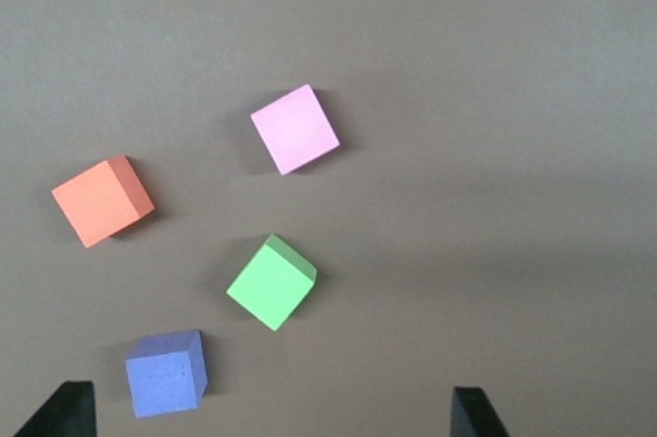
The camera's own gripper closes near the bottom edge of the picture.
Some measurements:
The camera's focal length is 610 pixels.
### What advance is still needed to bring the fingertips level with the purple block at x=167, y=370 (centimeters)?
40.2 cm.

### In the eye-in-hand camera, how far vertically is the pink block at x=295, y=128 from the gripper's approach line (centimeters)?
Up 8.3 cm.

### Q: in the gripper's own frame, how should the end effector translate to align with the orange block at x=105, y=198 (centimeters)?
Left 18.1 cm; up 1.9 cm.

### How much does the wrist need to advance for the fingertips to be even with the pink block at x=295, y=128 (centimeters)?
39.1 cm.

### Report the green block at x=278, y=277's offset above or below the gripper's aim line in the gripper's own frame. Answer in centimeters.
Down 5.5 cm.

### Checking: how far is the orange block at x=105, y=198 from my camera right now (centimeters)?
55.7 cm.

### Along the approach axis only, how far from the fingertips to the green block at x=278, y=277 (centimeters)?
39.9 cm.

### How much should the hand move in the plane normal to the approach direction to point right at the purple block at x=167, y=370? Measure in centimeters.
Left 12.9 cm; down 14.7 cm.

